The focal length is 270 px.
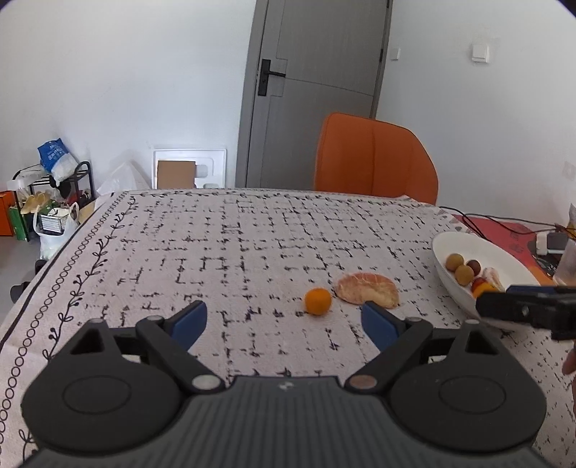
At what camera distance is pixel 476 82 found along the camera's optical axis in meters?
0.780

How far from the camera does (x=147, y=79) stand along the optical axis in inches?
47.85

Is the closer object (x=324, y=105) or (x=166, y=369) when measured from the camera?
(x=166, y=369)

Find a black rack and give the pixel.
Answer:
(54, 194)

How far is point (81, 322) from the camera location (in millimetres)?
174

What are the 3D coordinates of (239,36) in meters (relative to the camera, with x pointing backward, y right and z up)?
(-1.204, -0.272, 1.182)

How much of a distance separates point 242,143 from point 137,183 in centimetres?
67.5

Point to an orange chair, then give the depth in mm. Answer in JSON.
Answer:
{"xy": [374, 158], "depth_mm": 803}

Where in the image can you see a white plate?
(450, 274)

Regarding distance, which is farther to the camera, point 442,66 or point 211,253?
point 442,66

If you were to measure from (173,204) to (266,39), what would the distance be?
1398 mm

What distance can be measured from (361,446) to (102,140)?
186.7 cm

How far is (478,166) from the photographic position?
2.846 feet

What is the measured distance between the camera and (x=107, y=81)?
114.2 cm

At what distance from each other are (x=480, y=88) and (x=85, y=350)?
4.343 feet

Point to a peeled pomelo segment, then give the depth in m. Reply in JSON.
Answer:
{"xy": [367, 291], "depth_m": 0.256}

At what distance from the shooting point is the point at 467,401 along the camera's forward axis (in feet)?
0.145

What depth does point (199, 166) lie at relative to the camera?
5.083ft

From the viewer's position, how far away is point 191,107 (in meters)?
1.375

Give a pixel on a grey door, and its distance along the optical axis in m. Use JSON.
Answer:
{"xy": [317, 90], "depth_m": 1.464}

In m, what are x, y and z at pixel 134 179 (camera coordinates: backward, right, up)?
(-1.311, -0.856, 0.345)

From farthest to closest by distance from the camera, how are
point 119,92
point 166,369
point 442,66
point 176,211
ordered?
point 119,92, point 442,66, point 176,211, point 166,369
